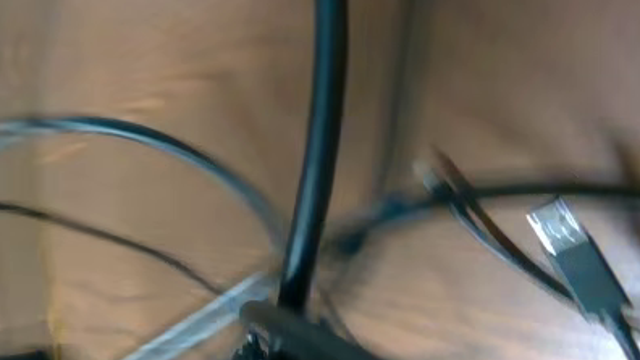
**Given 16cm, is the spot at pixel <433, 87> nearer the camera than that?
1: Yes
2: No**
2

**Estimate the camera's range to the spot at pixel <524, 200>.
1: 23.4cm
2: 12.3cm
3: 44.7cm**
1

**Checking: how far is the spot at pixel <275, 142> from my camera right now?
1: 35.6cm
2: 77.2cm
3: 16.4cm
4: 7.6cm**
1

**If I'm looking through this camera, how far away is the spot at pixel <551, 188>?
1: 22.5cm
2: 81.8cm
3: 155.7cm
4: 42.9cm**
1

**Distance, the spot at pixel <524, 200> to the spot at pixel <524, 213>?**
0.6cm

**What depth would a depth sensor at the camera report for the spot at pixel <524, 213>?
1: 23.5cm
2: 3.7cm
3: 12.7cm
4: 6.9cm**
1

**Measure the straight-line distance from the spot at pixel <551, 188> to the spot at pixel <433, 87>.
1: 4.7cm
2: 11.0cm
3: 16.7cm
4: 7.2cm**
4

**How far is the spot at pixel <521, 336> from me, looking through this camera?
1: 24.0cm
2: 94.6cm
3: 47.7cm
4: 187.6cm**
1

